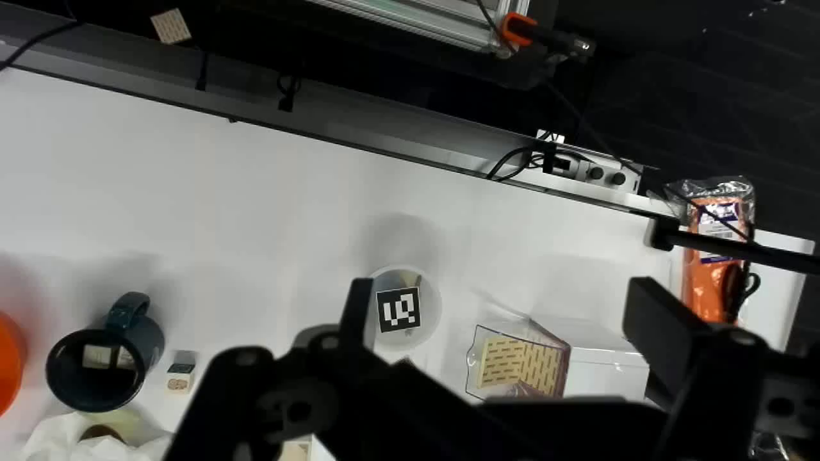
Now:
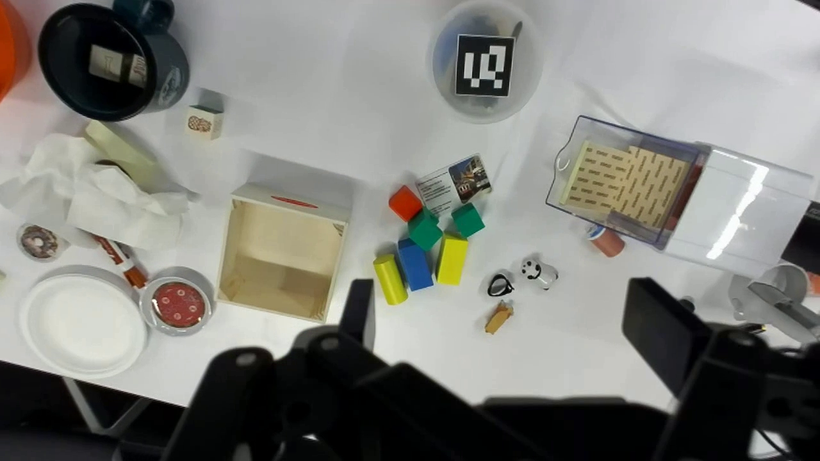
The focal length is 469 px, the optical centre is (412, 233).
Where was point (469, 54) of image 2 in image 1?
[386, 303]
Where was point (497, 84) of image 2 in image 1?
[411, 320]
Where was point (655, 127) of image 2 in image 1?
[538, 310]
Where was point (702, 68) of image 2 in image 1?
[560, 263]
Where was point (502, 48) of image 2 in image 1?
[410, 295]
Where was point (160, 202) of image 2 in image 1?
[147, 453]
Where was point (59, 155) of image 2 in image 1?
[55, 430]
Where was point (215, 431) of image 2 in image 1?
on the gripper
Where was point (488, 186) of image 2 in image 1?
hidden
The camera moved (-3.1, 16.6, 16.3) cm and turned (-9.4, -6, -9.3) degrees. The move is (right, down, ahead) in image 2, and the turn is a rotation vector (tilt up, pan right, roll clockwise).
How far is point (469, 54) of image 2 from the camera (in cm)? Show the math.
Same point in image 1: (386, 303)
Lens distortion: small
Corrected for the turn = (386, 303) rotated by (9.4, 6, 9.3) degrees = (430, 225)
Disparity in y = 225 - 54 = 171 px
Pixels from centre = 225 - 233 = -8 px
Depth = (focal length * move down - pixels from centre * move ahead) / disparity = (469 * 16.6 - (-8) * 16.3) / 171 = (7785.4 - (-130.4)) / 171 = 7915.8 / 171 = 46.3 cm
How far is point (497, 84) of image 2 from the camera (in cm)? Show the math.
Same point in image 1: (411, 320)
Lens distortion: small
Corrected for the turn = (411, 320) rotated by (9.4, 6, 9.3) degrees = (452, 245)
Disparity in y = 245 - 84 = 161 px
Pixels from centre = 245 - 233 = 12 px
Depth = (focal length * move down - pixels from centre * move ahead) / disparity = (469 * 16.6 - 12 * 16.3) / 161 = (7785.4 - 195.6) / 161 = 7589.8 / 161 = 47.1 cm
